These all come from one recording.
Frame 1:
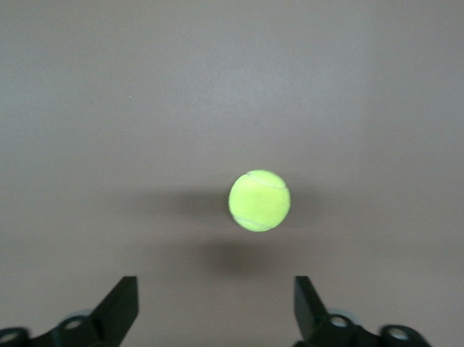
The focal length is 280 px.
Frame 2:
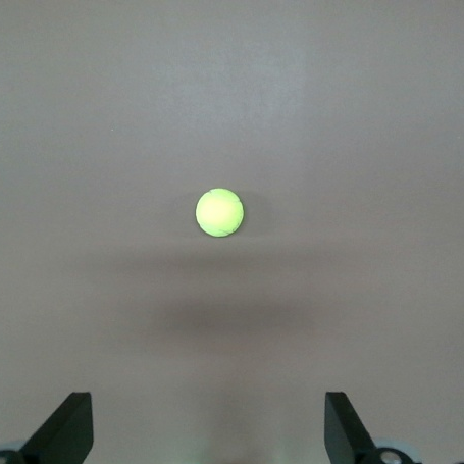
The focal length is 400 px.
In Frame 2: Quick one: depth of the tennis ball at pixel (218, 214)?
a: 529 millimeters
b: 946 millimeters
a
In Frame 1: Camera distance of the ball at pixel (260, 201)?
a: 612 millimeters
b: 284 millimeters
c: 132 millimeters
b
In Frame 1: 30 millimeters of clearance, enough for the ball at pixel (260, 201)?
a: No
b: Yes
a
